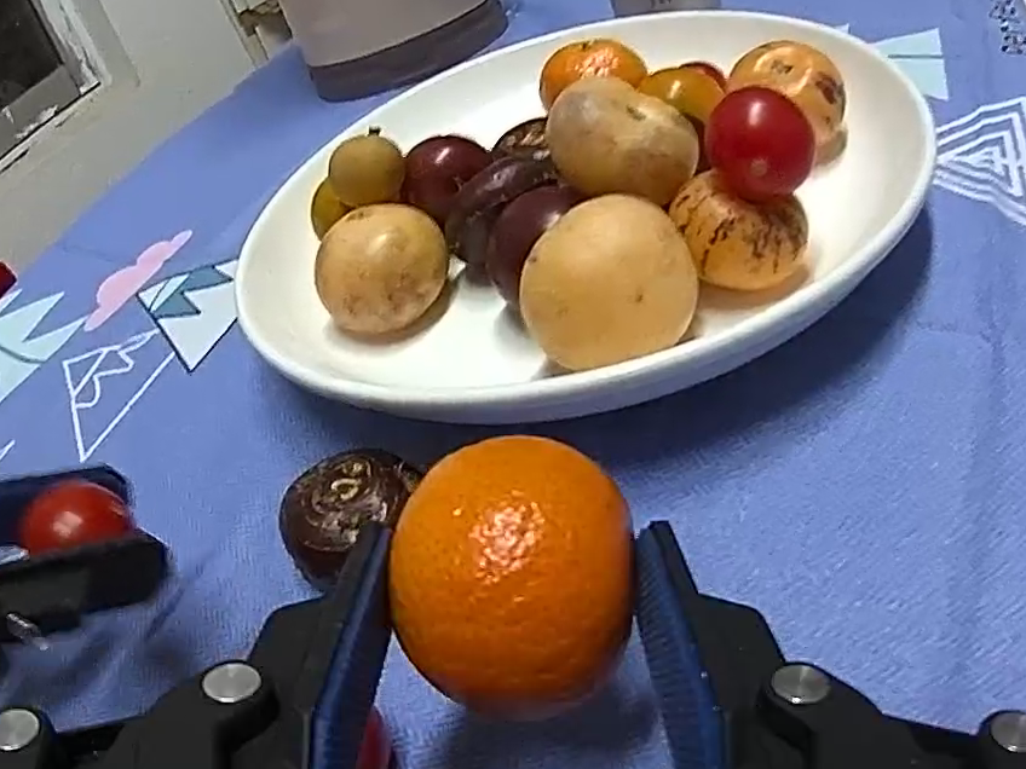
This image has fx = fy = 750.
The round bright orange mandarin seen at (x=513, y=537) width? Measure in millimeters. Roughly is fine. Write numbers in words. Thirty-six millimetres
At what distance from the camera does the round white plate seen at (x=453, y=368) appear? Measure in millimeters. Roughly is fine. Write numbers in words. Two hundred twenty-eight millimetres
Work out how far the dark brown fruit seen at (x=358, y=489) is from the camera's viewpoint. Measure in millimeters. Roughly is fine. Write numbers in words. One hundred eighty-three millimetres
